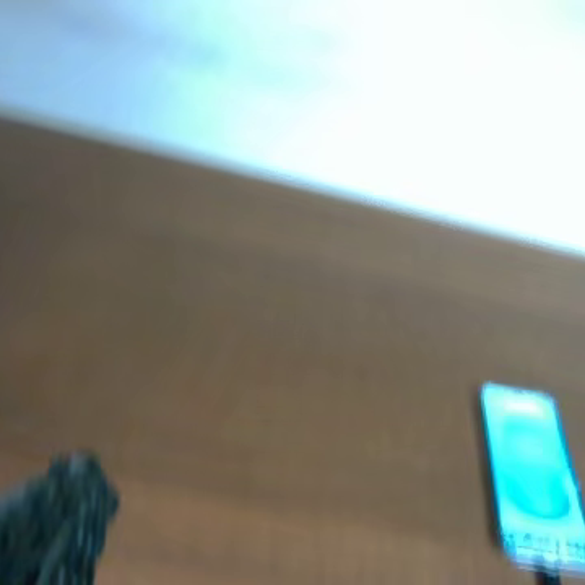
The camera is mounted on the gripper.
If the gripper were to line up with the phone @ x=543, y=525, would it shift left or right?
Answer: Right.
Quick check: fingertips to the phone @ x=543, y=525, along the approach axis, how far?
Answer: Approx. 19.1 centimetres.
